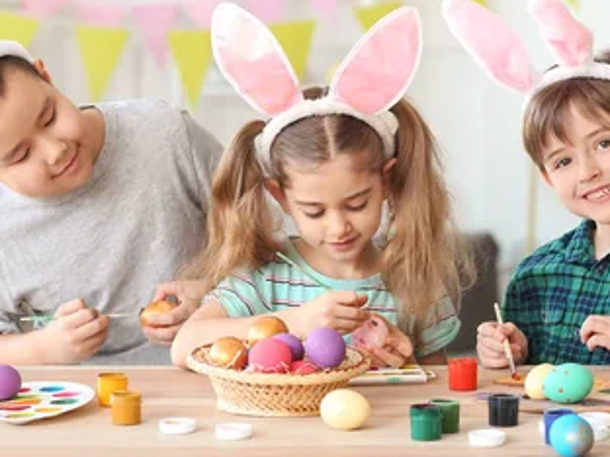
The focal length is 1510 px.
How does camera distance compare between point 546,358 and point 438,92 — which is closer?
point 546,358

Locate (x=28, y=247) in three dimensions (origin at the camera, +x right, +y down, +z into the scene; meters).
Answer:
(-0.39, 0.03, 2.12)

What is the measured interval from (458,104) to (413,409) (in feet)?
13.5

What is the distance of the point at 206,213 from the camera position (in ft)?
7.28

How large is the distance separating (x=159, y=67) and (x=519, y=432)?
4106mm

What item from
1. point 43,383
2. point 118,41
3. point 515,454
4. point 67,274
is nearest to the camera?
point 515,454

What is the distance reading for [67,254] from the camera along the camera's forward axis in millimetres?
2118

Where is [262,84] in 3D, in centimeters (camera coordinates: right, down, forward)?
(-5, -17, 177)

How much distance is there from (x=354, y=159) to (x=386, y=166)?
0.30 feet

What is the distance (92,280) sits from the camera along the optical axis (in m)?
2.13

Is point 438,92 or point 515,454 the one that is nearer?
point 515,454

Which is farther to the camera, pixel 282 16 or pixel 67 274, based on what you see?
pixel 282 16

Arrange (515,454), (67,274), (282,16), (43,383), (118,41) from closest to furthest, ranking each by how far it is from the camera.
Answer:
(515,454)
(43,383)
(67,274)
(118,41)
(282,16)

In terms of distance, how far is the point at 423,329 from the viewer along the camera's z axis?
1906mm

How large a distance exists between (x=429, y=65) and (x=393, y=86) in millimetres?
3736

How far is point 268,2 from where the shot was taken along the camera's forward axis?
512cm

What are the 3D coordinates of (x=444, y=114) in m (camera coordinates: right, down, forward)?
(0.51, -0.42, 5.48)

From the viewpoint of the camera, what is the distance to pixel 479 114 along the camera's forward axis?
546cm

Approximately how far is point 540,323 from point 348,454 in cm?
65

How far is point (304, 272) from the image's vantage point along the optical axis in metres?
1.92

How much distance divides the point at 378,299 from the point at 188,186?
43 cm

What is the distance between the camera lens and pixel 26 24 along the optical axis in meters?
4.06

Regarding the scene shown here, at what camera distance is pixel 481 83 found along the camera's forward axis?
5432 millimetres
